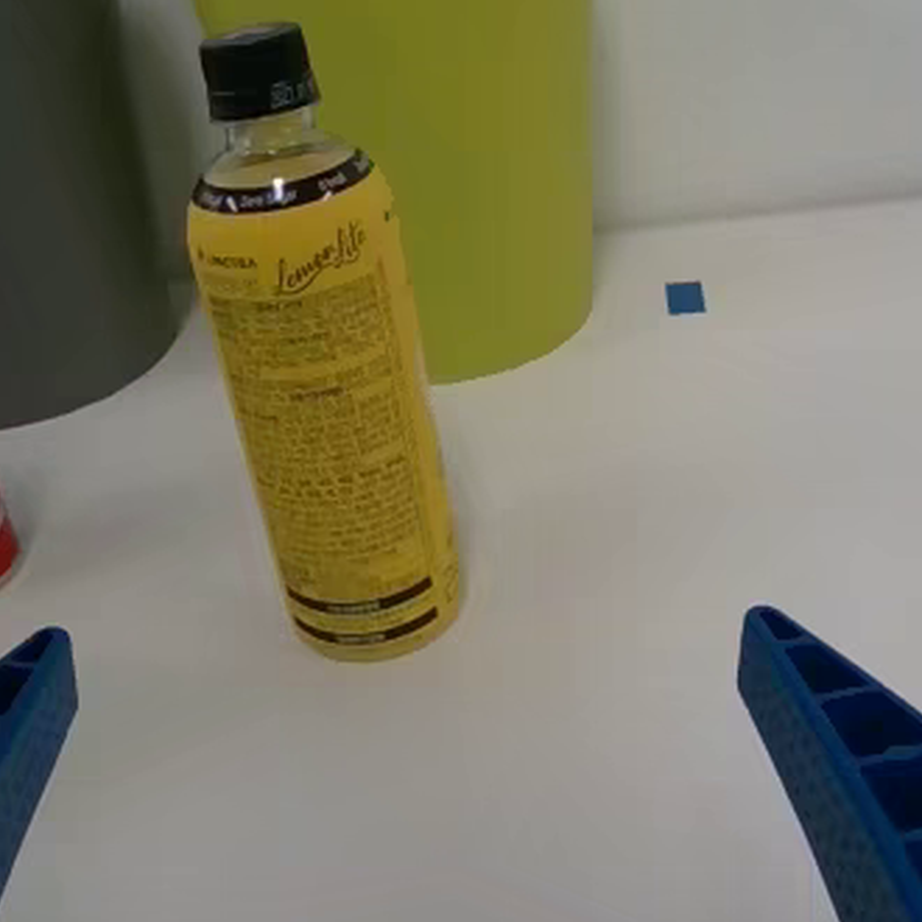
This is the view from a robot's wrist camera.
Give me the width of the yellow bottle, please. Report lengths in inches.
approx. 2.4 inches
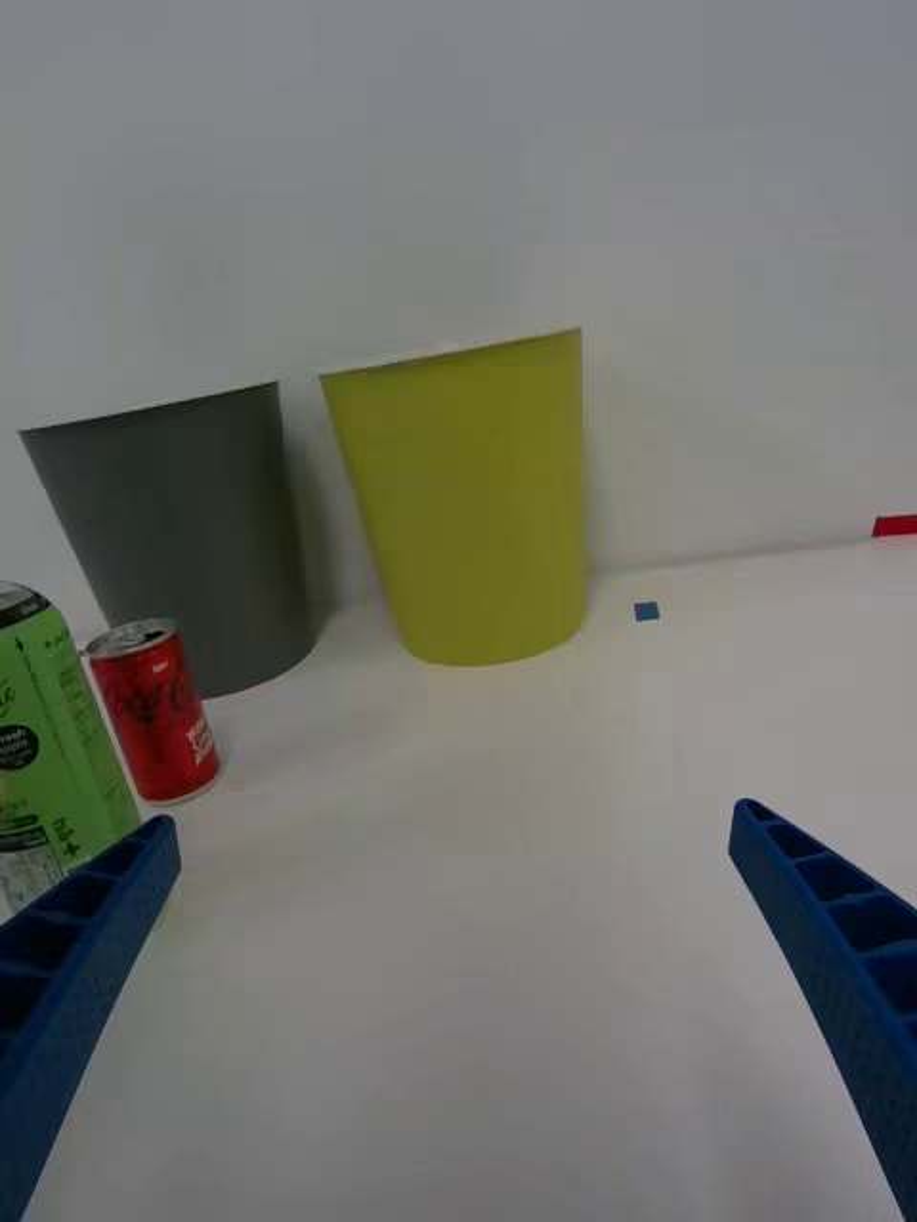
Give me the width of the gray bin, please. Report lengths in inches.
approx. 6.4 inches
